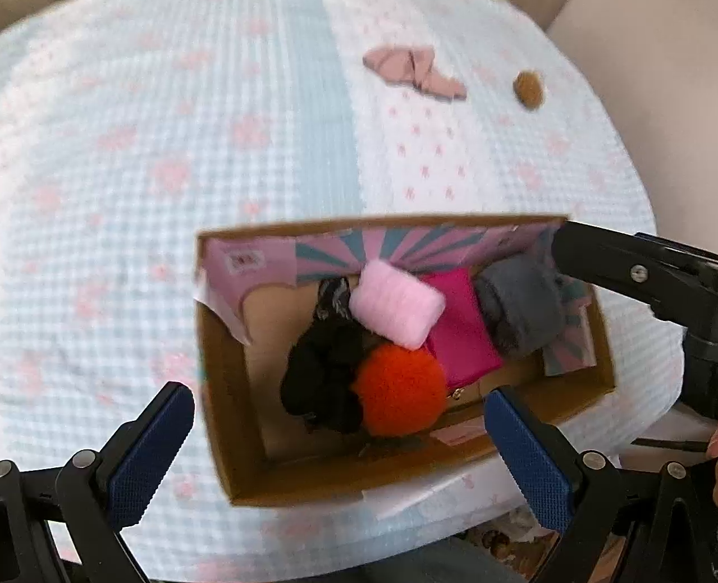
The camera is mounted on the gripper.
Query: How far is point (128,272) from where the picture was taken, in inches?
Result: About 9 in.
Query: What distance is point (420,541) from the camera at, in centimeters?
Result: I'd say 23 cm.
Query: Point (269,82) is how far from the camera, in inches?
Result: Estimated at 12 in.
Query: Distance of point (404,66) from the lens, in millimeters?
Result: Depth: 340 mm.
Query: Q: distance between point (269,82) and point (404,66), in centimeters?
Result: Just about 16 cm.
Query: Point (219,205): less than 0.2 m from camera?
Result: No
